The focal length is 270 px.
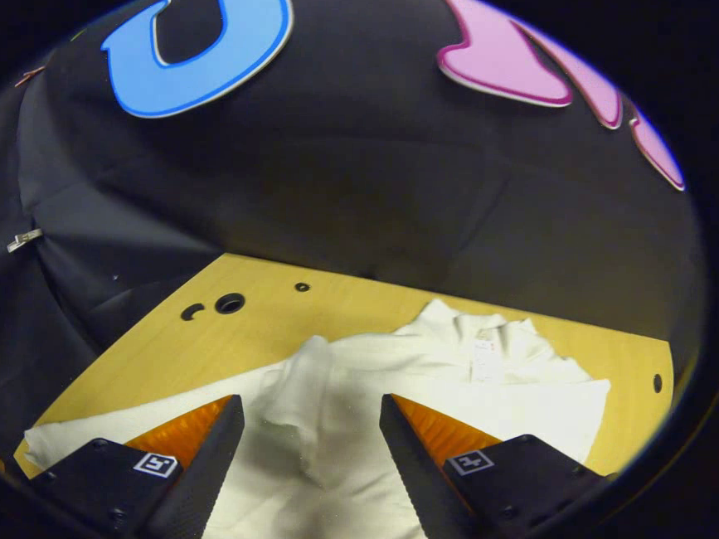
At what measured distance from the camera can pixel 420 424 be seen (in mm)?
107

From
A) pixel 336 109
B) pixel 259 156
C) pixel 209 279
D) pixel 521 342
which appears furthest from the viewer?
pixel 209 279

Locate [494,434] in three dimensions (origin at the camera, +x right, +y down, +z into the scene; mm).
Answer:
(160, 189, 205)

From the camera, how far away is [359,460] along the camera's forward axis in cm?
17.8

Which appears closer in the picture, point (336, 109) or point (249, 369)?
point (336, 109)

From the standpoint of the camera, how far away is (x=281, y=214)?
1.217ft

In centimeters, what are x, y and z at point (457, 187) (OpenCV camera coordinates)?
(10.9, -9.8, 26.2)

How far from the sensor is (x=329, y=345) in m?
0.31

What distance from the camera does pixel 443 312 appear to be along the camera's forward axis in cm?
37.1

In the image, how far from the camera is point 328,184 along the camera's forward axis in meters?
0.31

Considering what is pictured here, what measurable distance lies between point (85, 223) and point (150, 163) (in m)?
0.29

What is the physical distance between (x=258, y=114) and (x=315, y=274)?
0.31 meters

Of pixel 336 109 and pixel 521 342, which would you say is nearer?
pixel 336 109

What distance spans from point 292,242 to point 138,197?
347mm

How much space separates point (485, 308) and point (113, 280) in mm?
816

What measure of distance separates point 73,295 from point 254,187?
62.4 cm

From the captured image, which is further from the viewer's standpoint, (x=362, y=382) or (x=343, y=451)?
(x=362, y=382)

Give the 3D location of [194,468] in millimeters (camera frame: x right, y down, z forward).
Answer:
(-54, 82, 55)

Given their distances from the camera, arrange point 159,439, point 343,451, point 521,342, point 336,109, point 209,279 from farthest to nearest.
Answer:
1. point 209,279
2. point 521,342
3. point 336,109
4. point 343,451
5. point 159,439

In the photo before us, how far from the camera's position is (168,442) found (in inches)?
2.64

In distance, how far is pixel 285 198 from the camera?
1.121ft

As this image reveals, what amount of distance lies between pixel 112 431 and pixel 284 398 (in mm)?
221

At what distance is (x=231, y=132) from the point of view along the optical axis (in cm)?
24.8
